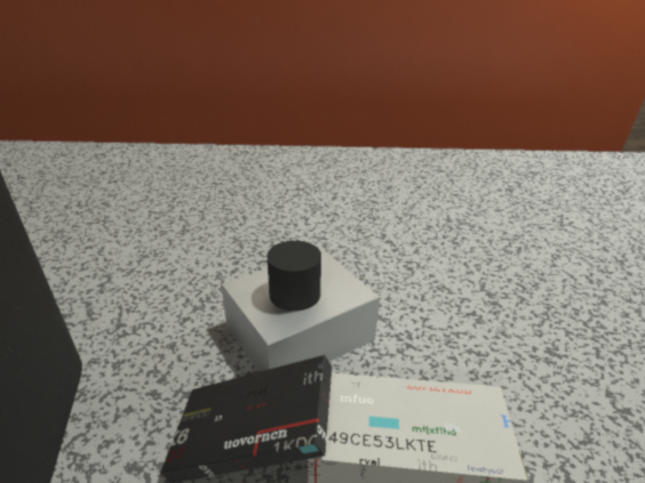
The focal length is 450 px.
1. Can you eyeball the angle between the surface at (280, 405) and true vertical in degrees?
~64 degrees
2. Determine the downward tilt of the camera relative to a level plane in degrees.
~32 degrees
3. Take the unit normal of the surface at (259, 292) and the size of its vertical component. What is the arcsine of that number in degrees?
~90 degrees
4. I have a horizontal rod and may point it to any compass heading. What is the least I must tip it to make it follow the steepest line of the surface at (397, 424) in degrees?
~0 degrees
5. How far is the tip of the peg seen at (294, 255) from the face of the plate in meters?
~0.028 metres
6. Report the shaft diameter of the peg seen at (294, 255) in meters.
~0.031 metres
